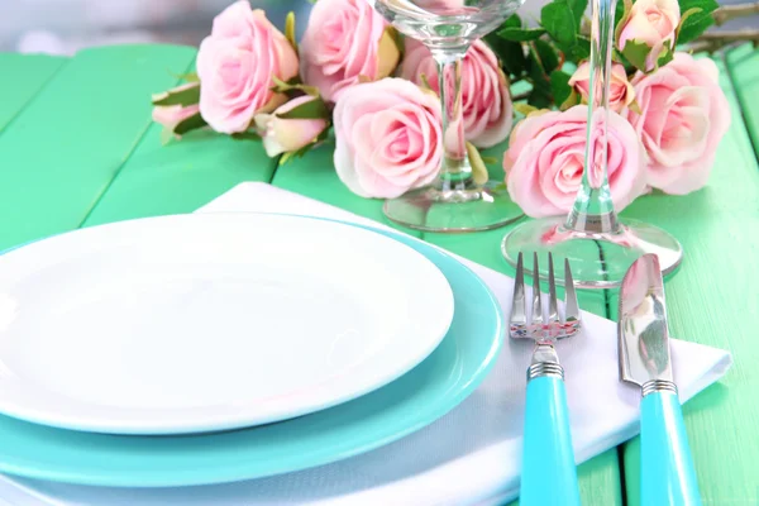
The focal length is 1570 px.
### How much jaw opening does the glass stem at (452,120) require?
0.9 centimetres

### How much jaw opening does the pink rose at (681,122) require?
6.4 centimetres

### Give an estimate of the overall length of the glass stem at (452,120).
6.5 centimetres

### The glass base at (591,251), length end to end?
7.7 centimetres

